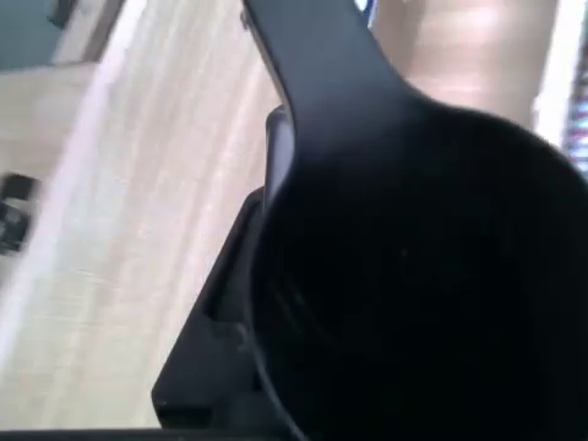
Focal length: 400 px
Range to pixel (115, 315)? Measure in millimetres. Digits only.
311
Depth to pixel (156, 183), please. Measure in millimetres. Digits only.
322
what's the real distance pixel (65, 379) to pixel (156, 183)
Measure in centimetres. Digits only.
15.8
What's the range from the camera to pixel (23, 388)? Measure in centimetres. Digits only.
27.0
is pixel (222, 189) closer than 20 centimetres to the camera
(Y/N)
N
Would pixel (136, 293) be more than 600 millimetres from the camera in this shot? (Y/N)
N
